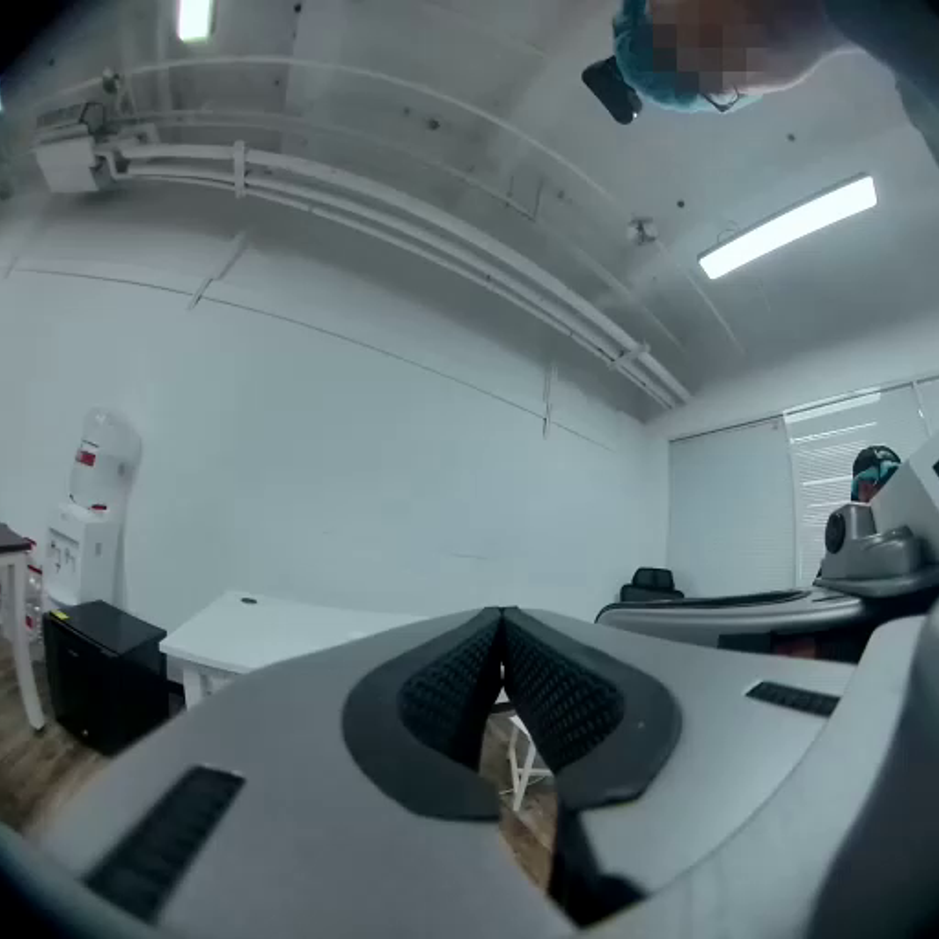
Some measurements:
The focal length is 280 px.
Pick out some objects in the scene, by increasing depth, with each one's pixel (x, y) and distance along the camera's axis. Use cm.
1. white window blind: [732, 527]; 186.6 cm
2. black office chair: [648, 584]; 209.4 cm

